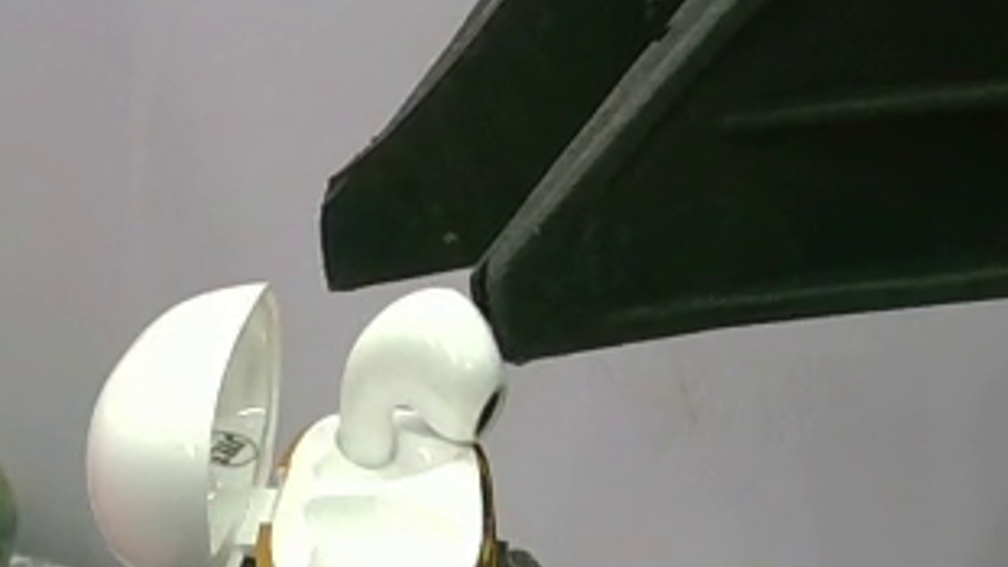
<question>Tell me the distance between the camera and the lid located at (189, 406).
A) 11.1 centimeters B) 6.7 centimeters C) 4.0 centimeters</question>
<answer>A)</answer>
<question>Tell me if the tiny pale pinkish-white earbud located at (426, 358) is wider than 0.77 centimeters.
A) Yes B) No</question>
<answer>A)</answer>
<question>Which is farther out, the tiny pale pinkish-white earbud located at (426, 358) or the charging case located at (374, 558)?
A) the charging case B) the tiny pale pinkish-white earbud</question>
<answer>B)</answer>
